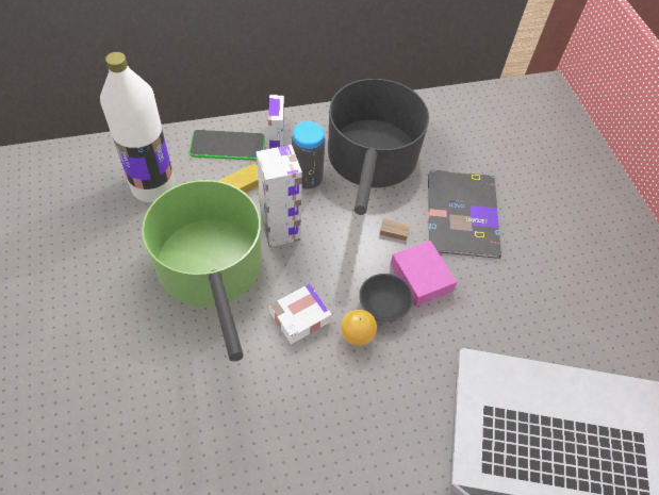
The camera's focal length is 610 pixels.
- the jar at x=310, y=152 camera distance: 116 cm
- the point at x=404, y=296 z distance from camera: 111 cm
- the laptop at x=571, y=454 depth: 97 cm
